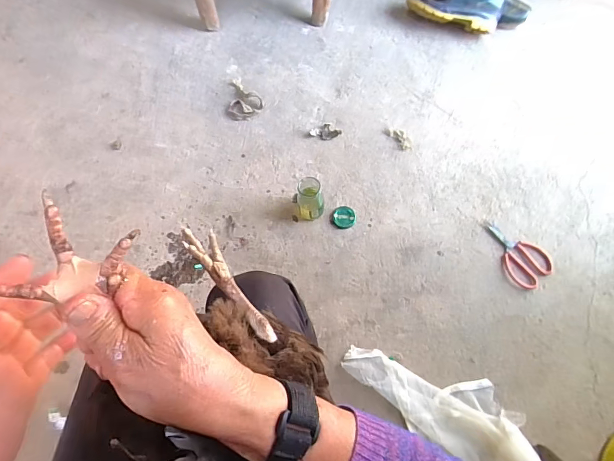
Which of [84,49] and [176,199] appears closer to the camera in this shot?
[176,199]

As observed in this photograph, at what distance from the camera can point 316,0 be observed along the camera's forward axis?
1029 mm

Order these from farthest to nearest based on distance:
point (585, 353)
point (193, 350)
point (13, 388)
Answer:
point (585, 353), point (13, 388), point (193, 350)

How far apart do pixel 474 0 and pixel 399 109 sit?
34.2cm

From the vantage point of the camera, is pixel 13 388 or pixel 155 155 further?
pixel 155 155

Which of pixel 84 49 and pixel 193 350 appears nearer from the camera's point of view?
pixel 193 350

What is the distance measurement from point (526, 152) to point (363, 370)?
66.8cm

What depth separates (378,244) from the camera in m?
0.916

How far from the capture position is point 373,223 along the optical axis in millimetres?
931

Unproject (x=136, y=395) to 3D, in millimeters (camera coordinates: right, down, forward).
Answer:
(-92, 89, 209)

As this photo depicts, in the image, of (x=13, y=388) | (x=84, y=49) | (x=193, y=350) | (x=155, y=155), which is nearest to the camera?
(x=193, y=350)

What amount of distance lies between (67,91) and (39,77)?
97 millimetres

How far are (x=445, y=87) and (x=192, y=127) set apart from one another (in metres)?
0.684

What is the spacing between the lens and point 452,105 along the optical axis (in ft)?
3.351

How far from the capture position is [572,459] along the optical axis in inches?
29.34

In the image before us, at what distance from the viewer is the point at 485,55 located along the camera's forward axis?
1065mm

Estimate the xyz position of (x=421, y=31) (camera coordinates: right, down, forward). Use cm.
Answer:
(32.6, -56.6, 110.5)

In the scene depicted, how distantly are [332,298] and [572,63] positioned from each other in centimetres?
96.5

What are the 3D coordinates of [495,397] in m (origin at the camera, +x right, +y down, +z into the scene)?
(0.390, 0.345, 0.803)

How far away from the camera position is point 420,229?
0.924m

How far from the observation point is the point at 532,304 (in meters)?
0.868

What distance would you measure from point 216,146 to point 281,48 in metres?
0.344

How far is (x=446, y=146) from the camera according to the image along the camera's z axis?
0.990 m
